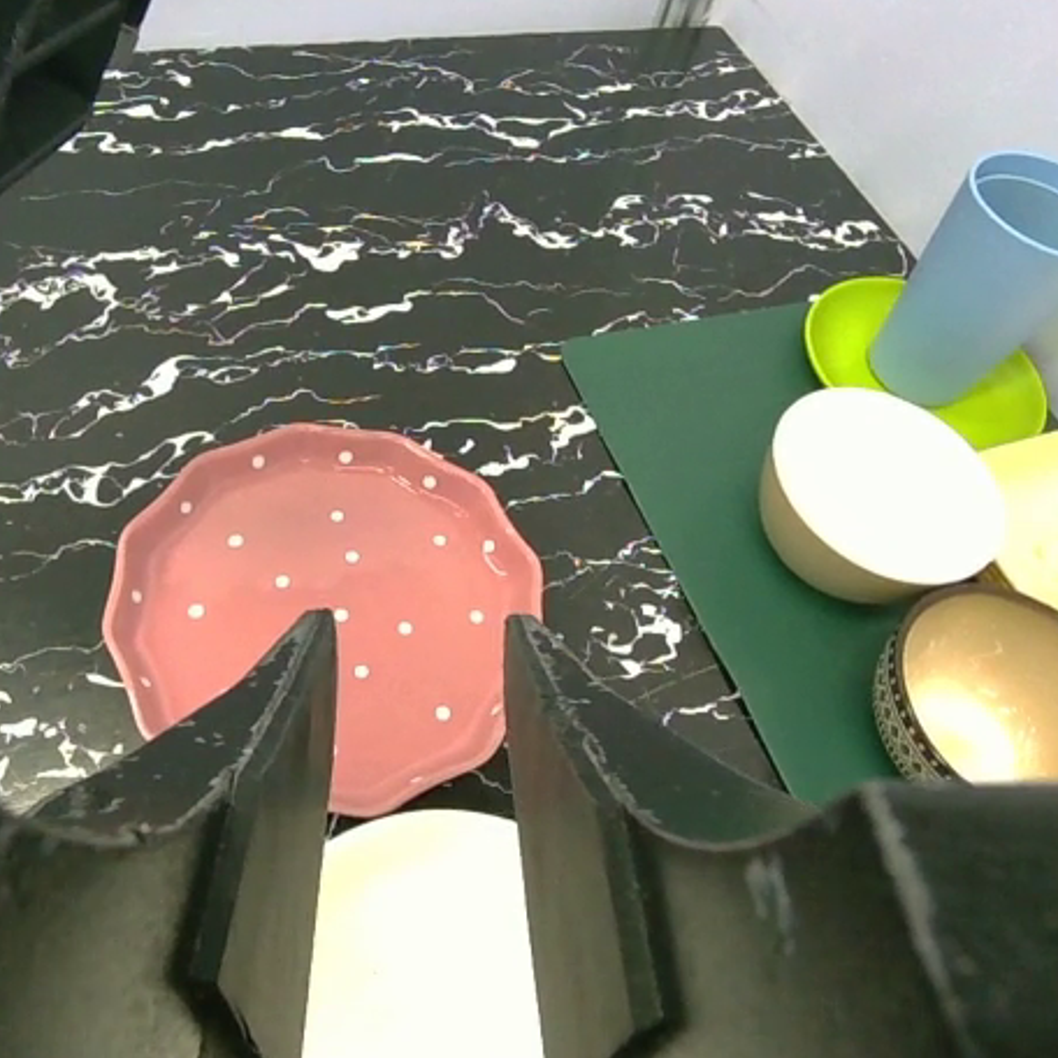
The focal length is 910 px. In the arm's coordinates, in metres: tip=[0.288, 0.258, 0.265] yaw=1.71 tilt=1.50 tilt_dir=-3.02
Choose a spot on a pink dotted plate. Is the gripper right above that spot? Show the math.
Pink dotted plate: at (277, 525)
Where the gripper would land: (335, 912)
Offset right in the image ≈ -0.035 m
Offset up in the image ≈ 0.182 m
Image right, in the arm's axes = (cos(yaw), sin(yaw)) = (cos(1.71), sin(1.71)) = (-0.139, 0.990)
Image up, in the arm's axes = (-sin(yaw), cos(yaw)) = (-0.990, -0.139)
Move = offset right × image right + offset up × image up = -0.035 × (-0.139, 0.990) + 0.182 × (-0.990, -0.139) = (-0.175, -0.060) m
Goal = tip + move = (0.288, 0.258) + (-0.175, -0.060) = (0.113, 0.198) m
Distance to move = √((-0.175)² + (-0.060)²) = 0.185 m
Lined up (within 0.02 m)? 0.185 ≥ 0.02, so no
